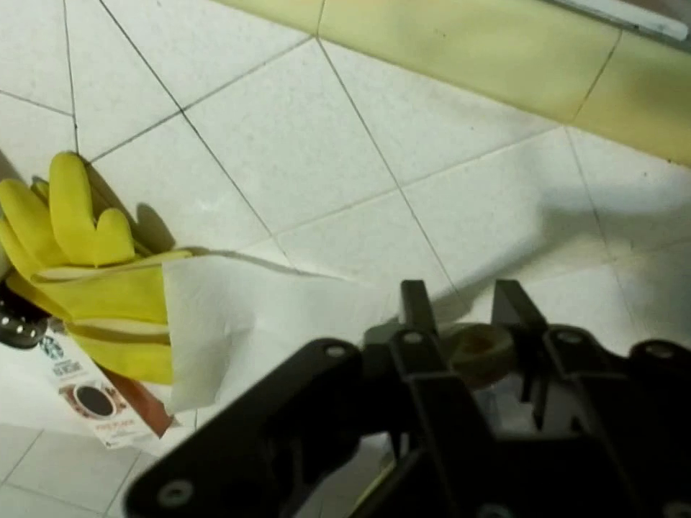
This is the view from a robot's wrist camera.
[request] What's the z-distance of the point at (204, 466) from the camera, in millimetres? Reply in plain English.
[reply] The point at (204, 466) sits 86 millimetres from the camera.
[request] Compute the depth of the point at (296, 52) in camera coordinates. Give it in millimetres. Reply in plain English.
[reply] In camera coordinates, the point at (296, 52) has a depth of 313 millimetres.
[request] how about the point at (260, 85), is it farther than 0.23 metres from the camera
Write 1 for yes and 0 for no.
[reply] 1
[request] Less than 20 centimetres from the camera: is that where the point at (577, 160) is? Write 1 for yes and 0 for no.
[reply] 0
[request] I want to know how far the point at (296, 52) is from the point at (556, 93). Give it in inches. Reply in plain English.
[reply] A straight line from the point at (296, 52) to the point at (556, 93) would be 6.0 inches long.
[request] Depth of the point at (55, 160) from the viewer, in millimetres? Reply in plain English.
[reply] The camera is separated from the point at (55, 160) by 387 millimetres.
